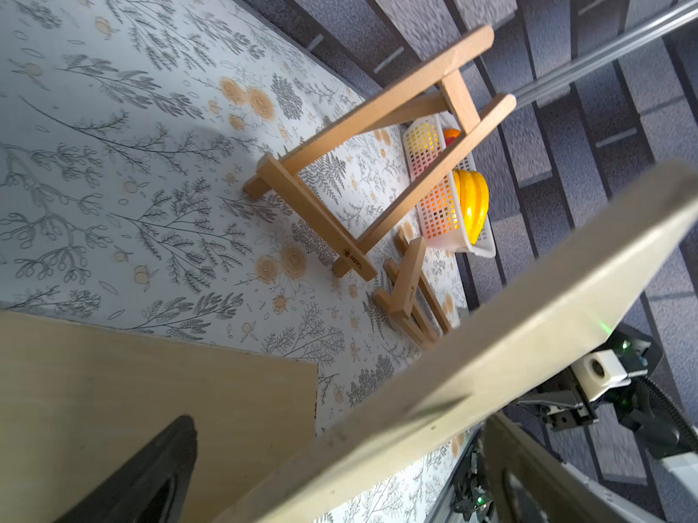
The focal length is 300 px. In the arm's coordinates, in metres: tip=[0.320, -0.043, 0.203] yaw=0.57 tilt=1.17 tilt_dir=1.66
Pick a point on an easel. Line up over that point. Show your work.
Easel: pixel (395, 106)
Spot straight below the gripper: (144, 425)
Offset right in the picture ~ 0.105 m
Offset up in the picture ~ 0.265 m
Picture right, in the arm's axes = (cos(yaw), sin(yaw)) = (cos(0.57), sin(0.57)) = (0.842, 0.540)
Picture up, in the arm's axes = (-sin(yaw), cos(yaw)) = (-0.540, 0.842)
Move = offset right * picture right + offset up * picture up = 0.105 * (0.842, 0.540) + 0.265 * (-0.540, 0.842) = (-0.055, 0.280) m
New position = tip + move = (0.320, -0.043) + (-0.055, 0.280) = (0.265, 0.237) m
Distance to move = sqrt((-0.055)**2 + 0.280**2) = 0.285 m
Lined up to begin with (within 0.02 m)? 0.285 >= 0.02, so no
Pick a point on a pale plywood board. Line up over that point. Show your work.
Pale plywood board: pixel (42, 399)
Spot straight below the gripper: (144, 425)
Offset right in the picture ~ -0.058 m
Offset up in the picture ~ 0.012 m
Picture right, in the arm's axes = (cos(yaw), sin(yaw)) = (cos(0.57), sin(0.57)) = (0.842, 0.540)
Picture up, in the arm's axes = (-sin(yaw), cos(yaw)) = (-0.540, 0.842)
Move = offset right * picture right + offset up * picture up = -0.058 * (0.842, 0.540) + 0.012 * (-0.540, 0.842) = (-0.055, -0.021) m
New position = tip + move = (0.320, -0.043) + (-0.055, -0.021) = (0.265, -0.064) m
Distance to move = sqrt((-0.055)**2 + (-0.021)**2) = 0.059 m
Lined up to begin with (within 0.02 m)? 0.059 >= 0.02, so no
